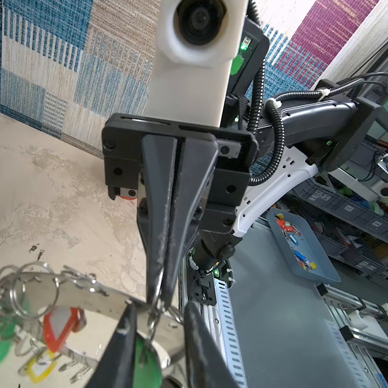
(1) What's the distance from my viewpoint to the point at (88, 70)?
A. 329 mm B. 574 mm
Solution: B
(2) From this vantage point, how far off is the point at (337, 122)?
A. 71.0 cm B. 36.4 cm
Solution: B
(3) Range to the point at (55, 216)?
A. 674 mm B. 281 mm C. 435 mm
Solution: C
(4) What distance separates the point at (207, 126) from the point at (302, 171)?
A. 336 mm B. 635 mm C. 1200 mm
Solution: A
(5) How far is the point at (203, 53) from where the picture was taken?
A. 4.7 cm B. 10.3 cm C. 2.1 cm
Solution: B
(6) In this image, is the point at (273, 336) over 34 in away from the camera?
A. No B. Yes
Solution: A
